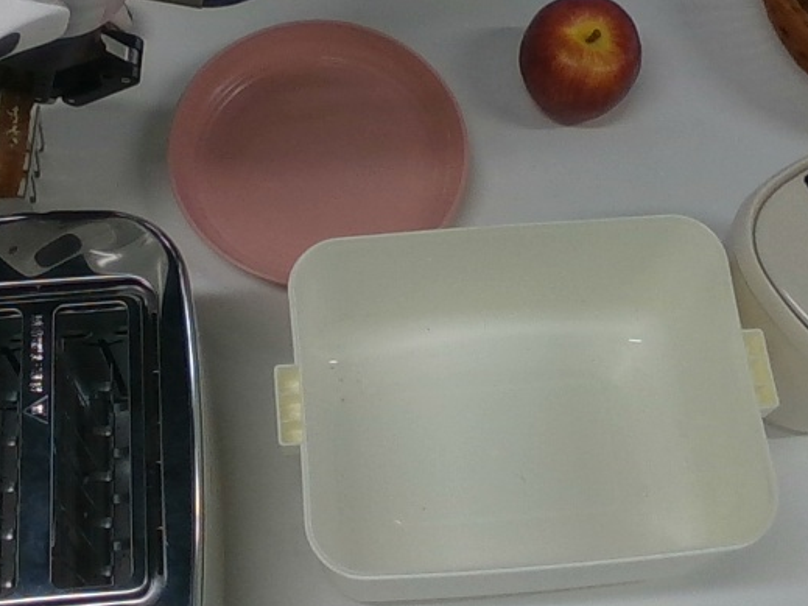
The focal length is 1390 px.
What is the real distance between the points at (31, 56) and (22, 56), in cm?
0.5
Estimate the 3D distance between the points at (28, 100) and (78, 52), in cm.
11.4
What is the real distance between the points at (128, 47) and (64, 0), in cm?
15.0
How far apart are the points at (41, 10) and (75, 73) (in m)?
0.177
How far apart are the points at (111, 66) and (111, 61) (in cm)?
0.6
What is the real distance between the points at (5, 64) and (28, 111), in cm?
12.0
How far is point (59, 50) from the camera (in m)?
0.699
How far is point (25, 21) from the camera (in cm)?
63.0
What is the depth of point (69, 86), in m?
0.802
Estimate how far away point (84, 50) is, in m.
0.720
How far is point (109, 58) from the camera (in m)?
0.772
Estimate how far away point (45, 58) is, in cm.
70.4
